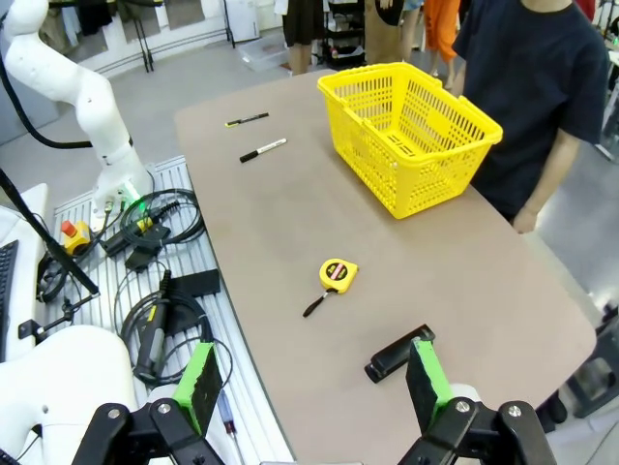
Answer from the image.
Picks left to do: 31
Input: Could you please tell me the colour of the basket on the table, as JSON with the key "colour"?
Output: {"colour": "yellow"}
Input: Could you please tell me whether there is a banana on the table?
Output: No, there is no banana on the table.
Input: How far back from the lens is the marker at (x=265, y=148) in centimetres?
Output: 87 cm
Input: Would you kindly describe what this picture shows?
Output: A robot's gripper faces a brown table holding a basket, two pens or markers, a tape measure and a dark cylindrical object, with a person standing beside it and a white robot arm on the left.
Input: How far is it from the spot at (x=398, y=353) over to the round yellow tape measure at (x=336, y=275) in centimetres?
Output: 18 cm
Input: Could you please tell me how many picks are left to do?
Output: 31 picks
